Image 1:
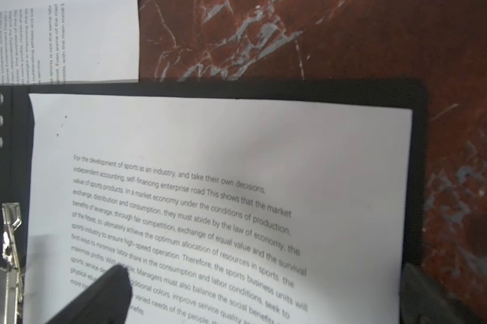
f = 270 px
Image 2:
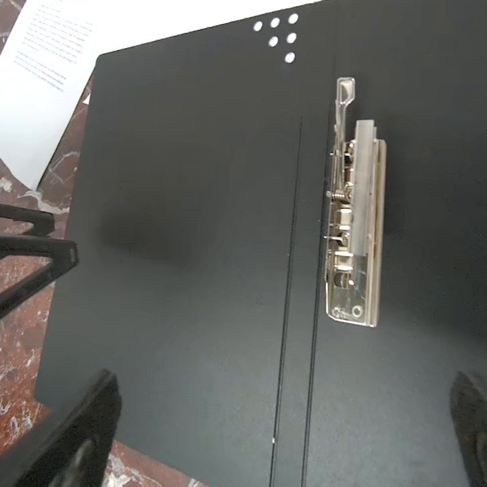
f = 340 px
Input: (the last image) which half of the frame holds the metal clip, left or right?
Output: right
